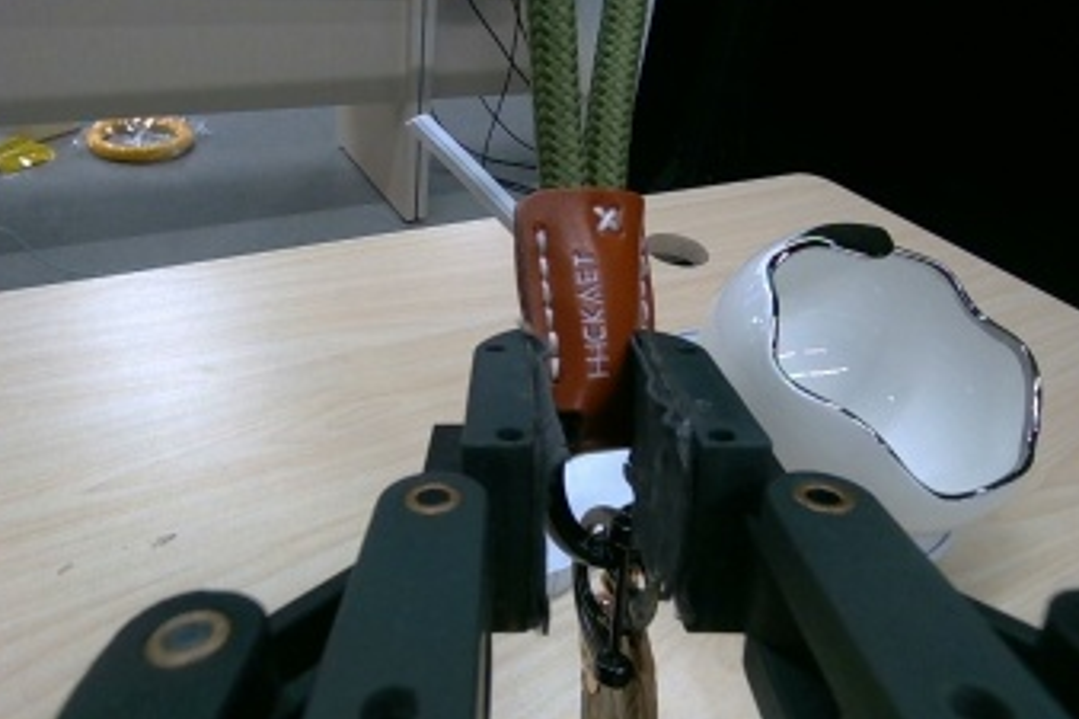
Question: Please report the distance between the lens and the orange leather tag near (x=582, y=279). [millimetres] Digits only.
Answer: 108

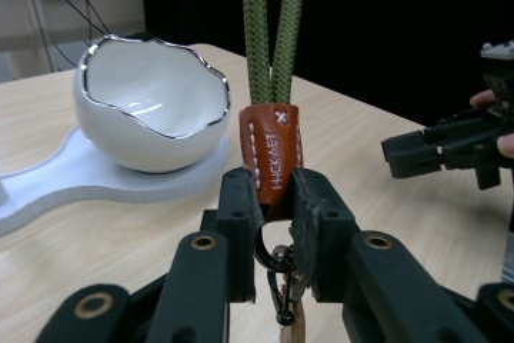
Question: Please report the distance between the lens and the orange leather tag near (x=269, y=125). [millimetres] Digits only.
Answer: 91

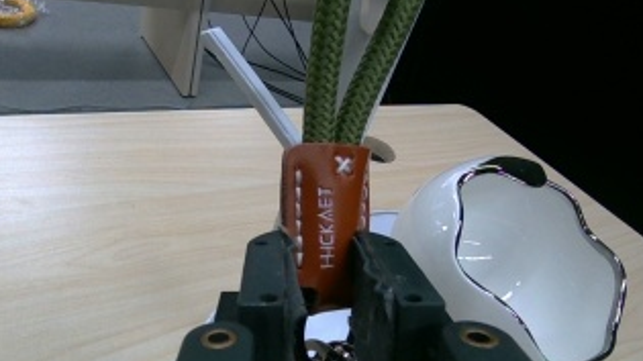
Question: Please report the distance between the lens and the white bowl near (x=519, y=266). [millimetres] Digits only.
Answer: 307

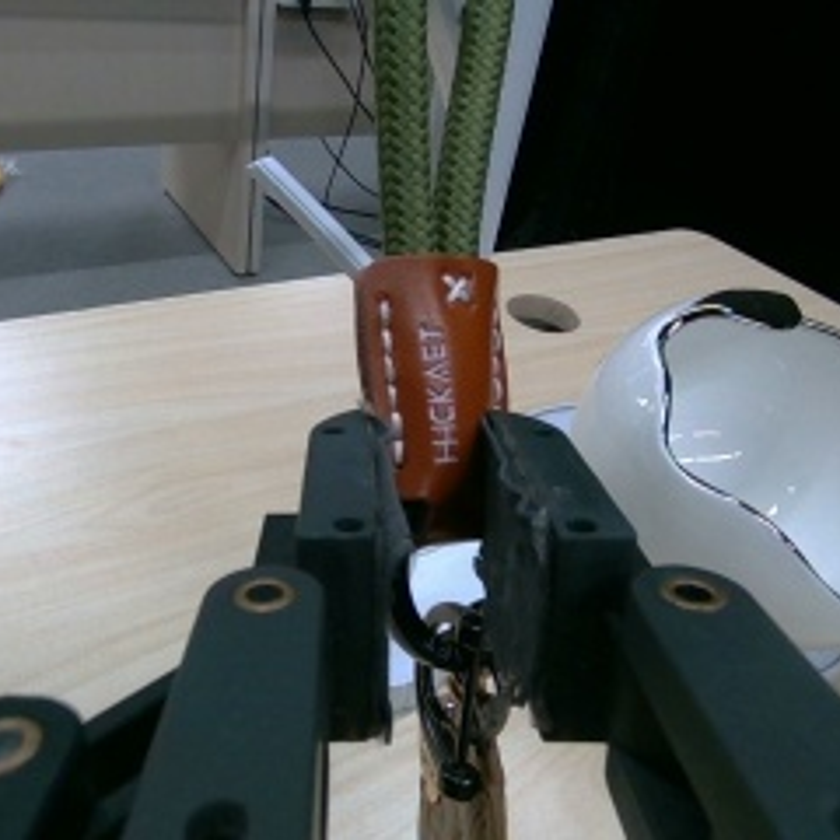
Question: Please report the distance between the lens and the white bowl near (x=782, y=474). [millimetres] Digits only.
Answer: 326

